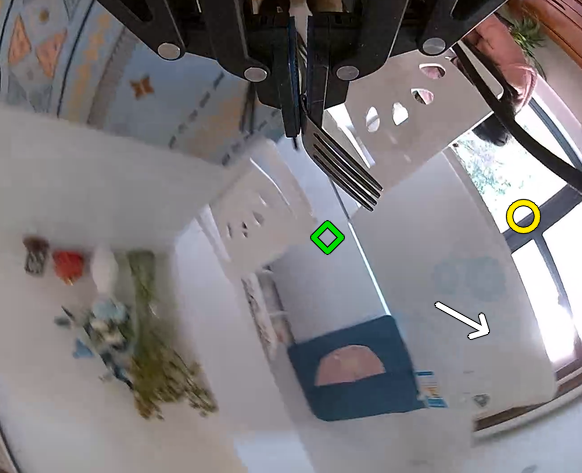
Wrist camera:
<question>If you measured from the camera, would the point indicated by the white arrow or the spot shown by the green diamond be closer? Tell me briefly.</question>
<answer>I'd say the point indicated by the white arrow.</answer>
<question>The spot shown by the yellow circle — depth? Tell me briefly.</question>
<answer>Its depth is about 121.4 cm.</answer>
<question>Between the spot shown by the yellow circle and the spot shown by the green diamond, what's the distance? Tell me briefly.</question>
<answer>approx 123.0 cm</answer>
